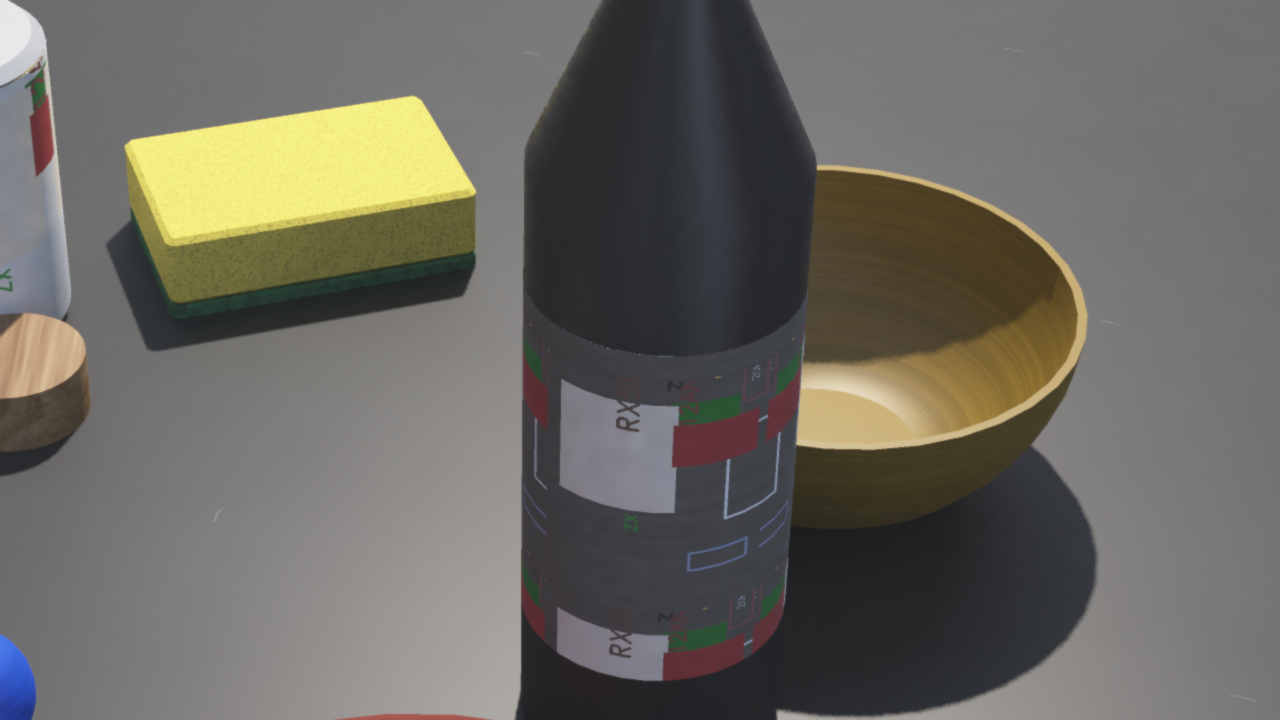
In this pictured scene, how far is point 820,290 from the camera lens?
99.0cm

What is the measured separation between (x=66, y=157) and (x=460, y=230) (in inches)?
6.71

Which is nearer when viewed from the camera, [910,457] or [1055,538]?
[910,457]

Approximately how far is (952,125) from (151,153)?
0.314 metres

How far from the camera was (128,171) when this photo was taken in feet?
3.416

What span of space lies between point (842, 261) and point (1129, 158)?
17.9 centimetres

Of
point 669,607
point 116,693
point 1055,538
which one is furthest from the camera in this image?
point 1055,538

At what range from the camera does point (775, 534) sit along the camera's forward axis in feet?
2.600

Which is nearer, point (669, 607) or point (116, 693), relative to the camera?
point (669, 607)

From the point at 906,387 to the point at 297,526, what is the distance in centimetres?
21.2

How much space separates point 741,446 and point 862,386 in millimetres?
223

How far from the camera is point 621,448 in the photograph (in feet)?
2.475

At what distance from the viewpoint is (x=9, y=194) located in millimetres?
948

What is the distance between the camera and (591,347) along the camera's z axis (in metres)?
0.740

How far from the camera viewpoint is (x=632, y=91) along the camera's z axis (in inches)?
27.94

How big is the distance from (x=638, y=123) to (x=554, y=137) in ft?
0.091

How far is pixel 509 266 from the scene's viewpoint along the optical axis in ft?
3.412

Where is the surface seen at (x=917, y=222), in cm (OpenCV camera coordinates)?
(9.4, -4.7, 98.0)

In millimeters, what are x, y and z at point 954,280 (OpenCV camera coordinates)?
(107, -27, 976)

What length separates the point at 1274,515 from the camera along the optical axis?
3.062 feet

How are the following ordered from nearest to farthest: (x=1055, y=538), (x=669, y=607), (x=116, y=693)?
(x=669, y=607), (x=116, y=693), (x=1055, y=538)

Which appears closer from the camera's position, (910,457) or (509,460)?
(910,457)

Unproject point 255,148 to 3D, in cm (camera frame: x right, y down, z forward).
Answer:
(-13.9, -7.6, 103.8)
